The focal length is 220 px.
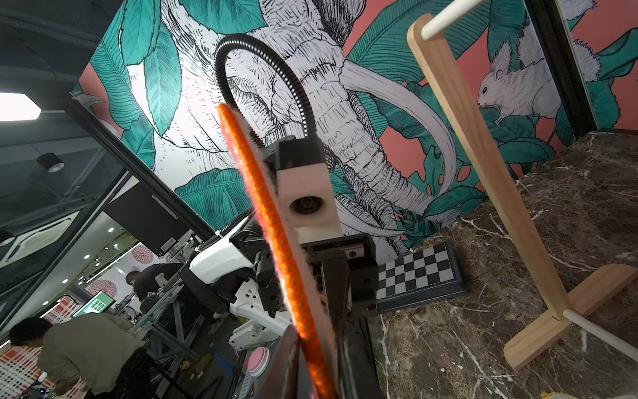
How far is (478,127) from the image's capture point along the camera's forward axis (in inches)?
9.66

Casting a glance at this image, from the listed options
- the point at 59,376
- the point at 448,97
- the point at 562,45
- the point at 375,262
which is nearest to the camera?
the point at 375,262

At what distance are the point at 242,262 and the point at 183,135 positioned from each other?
49.4 cm

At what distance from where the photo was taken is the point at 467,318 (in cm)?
44.4

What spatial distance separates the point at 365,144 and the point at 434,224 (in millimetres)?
331

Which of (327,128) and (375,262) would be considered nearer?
(375,262)

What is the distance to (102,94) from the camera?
0.601 meters

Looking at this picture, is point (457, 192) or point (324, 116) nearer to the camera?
point (324, 116)

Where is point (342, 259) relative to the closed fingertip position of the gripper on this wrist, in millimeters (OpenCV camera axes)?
(21, -10, 83)

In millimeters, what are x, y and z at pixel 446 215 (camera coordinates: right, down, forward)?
(409, 32, 697)

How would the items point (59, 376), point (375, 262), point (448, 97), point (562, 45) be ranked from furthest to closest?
point (59, 376)
point (562, 45)
point (448, 97)
point (375, 262)

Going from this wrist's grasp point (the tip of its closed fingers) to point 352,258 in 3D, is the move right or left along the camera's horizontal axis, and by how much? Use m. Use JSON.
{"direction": "right", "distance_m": 0.031}

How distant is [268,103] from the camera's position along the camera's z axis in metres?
0.593

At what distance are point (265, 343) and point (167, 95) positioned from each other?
31.71 inches

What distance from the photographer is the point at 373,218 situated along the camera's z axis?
71.0 centimetres

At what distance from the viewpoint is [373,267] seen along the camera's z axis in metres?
0.187

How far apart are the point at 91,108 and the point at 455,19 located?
2.819 feet

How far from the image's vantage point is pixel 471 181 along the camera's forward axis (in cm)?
65.6

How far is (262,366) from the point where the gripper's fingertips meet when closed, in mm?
758

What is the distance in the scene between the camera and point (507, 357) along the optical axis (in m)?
0.354

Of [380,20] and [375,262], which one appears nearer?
[375,262]

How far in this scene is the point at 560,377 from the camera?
0.312 meters

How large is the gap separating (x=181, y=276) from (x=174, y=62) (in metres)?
0.498

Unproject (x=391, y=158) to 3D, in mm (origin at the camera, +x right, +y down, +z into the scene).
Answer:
(216, -125, 637)

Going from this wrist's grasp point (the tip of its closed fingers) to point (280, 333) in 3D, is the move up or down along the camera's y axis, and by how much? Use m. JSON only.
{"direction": "down", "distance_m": 0.187}

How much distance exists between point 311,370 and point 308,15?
25.32 inches

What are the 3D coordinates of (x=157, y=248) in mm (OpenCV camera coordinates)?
(-568, 144, 800)
